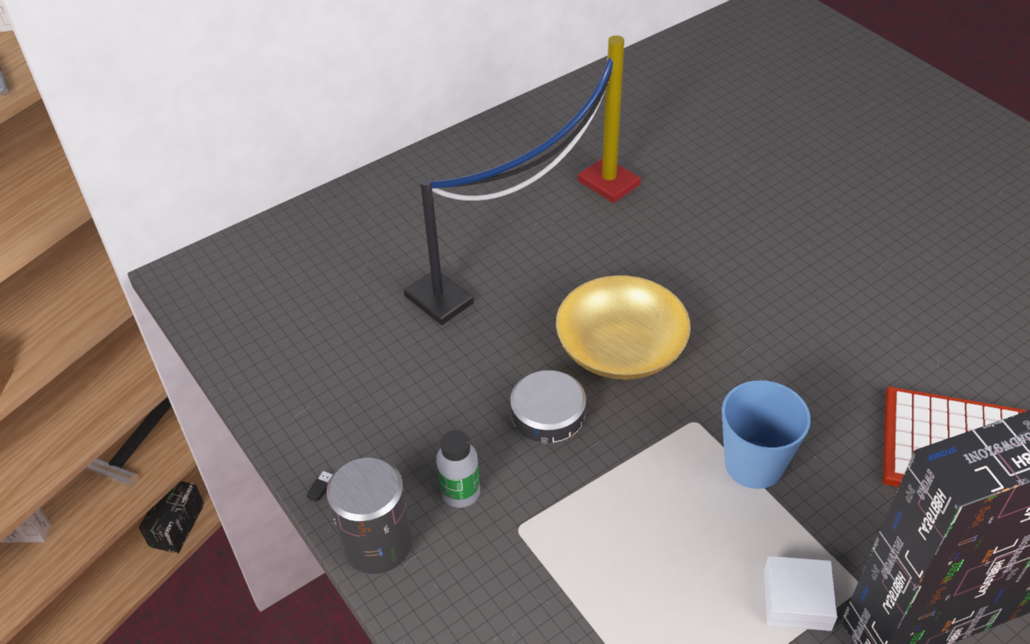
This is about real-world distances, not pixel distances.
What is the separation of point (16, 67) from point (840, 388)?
1.152 metres

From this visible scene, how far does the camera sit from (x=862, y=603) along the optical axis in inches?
39.48

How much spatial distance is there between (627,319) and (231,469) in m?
0.795

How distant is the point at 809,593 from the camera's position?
1.046m

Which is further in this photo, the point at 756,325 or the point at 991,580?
the point at 756,325

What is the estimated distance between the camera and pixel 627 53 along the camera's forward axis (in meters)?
1.719

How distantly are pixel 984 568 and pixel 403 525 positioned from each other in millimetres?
535

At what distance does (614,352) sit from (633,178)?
31.0 centimetres

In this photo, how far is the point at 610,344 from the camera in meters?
1.303

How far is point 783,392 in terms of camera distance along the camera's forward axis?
3.754 ft

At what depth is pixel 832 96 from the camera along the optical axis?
1.631m

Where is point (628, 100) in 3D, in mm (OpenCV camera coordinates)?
(171, -336, 1637)

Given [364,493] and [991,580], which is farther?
[364,493]

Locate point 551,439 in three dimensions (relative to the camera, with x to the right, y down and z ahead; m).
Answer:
(0.041, 0.131, 1.200)

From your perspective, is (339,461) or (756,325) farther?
(756,325)

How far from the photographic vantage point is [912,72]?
5.469 ft

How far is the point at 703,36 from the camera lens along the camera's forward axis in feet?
5.729
